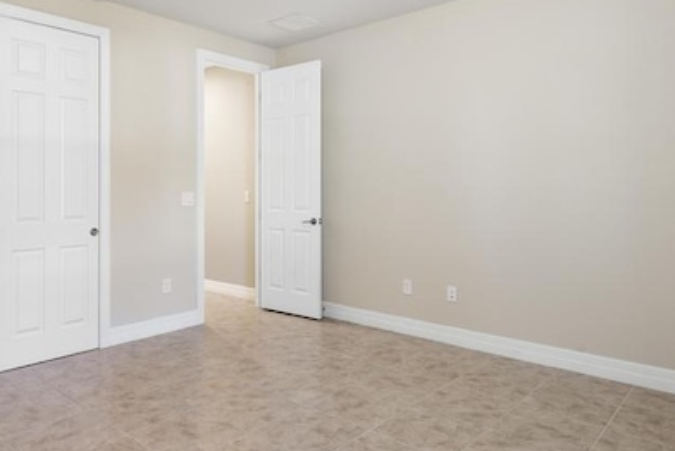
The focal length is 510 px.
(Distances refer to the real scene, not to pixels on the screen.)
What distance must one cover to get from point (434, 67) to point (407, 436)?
2.91m

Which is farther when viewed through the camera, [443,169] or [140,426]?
[443,169]

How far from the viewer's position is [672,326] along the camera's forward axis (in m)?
3.38

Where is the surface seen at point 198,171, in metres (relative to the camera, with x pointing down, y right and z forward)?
(-0.51, -1.30, 4.57)

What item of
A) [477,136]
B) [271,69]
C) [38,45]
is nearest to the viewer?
[38,45]

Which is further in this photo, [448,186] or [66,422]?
[448,186]

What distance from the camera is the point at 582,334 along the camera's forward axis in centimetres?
369

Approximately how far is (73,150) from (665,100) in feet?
13.2

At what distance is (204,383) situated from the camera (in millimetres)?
3253

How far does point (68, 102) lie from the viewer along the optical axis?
359 centimetres

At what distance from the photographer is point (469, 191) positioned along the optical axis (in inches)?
163

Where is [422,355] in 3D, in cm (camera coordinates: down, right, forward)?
(98, 62, 396)

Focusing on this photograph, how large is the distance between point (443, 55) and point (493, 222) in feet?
4.65

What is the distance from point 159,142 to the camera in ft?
13.9

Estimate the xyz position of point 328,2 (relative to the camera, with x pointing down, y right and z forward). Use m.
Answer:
(-1.80, -0.09, 4.02)

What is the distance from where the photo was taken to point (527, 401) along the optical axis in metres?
3.16

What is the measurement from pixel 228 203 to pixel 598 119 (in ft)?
12.8

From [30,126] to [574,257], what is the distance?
3936 millimetres

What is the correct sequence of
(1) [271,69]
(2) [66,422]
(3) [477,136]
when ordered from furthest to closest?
1. (1) [271,69]
2. (3) [477,136]
3. (2) [66,422]

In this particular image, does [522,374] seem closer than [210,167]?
Yes

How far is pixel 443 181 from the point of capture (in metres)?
4.27

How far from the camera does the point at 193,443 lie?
8.13 ft

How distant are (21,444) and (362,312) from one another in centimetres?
301
